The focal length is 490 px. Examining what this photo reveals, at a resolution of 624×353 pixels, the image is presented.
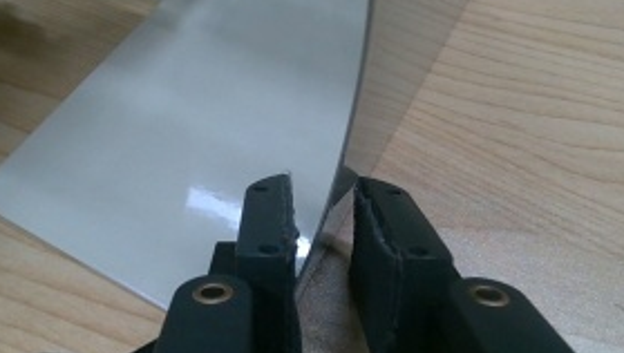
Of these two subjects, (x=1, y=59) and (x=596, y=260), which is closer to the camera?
(x=596, y=260)

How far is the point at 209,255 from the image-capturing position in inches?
4.40

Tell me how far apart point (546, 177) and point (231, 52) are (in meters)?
0.095

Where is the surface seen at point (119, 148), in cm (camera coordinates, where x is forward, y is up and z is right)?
(12.9, 0.8, -5.2)

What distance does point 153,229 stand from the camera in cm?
11.5

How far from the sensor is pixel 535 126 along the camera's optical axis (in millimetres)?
136

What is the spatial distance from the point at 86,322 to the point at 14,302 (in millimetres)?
18

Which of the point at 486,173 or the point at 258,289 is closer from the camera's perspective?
the point at 258,289

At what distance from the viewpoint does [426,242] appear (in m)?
0.076

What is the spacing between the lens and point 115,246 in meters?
0.112

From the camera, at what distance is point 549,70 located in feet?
0.484

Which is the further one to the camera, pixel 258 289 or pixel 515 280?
pixel 515 280

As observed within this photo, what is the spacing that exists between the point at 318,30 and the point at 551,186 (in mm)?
81

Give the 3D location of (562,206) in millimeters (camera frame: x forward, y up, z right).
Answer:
(122, -8, 61)

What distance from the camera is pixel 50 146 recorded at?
0.129m

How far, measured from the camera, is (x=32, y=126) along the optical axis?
133mm

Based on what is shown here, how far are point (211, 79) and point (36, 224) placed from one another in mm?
62
